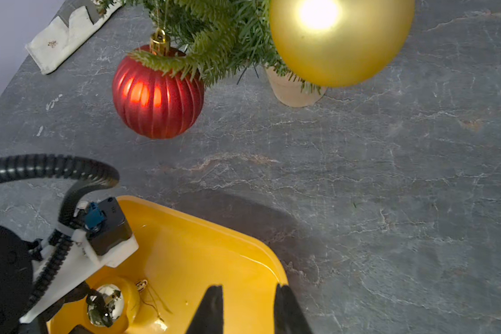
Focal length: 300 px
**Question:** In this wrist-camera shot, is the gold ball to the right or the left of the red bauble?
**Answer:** Right.

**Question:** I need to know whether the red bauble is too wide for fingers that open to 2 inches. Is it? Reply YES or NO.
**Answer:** NO.

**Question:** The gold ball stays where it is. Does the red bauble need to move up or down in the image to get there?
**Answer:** Up.

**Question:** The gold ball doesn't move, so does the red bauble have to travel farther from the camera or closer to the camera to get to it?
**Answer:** Closer.

